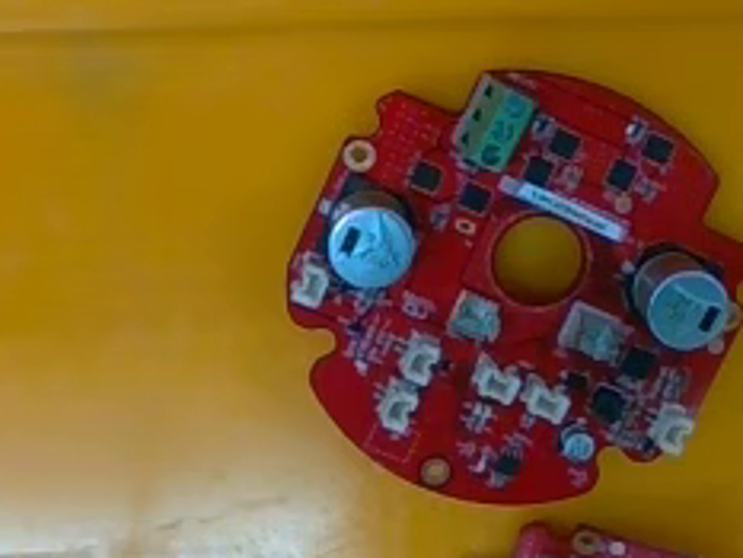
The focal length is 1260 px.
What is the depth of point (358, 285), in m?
0.236
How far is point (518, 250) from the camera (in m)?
0.260
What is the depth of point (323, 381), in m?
0.258
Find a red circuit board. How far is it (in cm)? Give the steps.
Position in the image: (448, 377)
Endpoints: (426, 487), (607, 90)
Apparent span = √((607 - 426)² + (487 - 90)²) = 436 px
Physical span ≈ 9.1 cm
Depth = focal length · physical span / apparent span = 1260 · 9.1 / 436 = 26.3 cm
